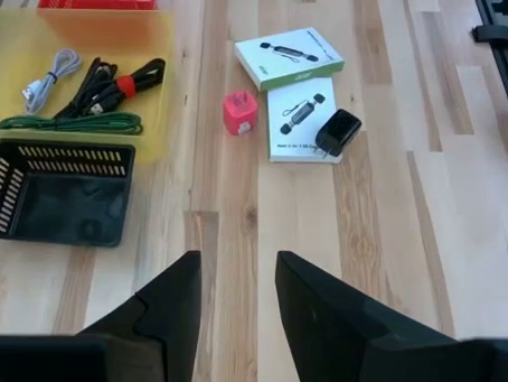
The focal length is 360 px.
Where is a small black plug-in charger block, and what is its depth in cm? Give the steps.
Position in the image: (338, 130)
Edge pixels: (323, 150), (352, 114)
Apparent size = √((352 - 323)² + (150 - 114)²) = 46 px
Actual size ≈ 4.9 cm
Distance = focal length × actual size / apparent size = 360 × 4.9 / 46 = 38.3 cm
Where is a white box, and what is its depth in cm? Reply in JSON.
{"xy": [293, 100], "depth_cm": 44.7}
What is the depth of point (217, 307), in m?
0.369
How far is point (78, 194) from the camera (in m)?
0.418
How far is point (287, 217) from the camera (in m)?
0.405
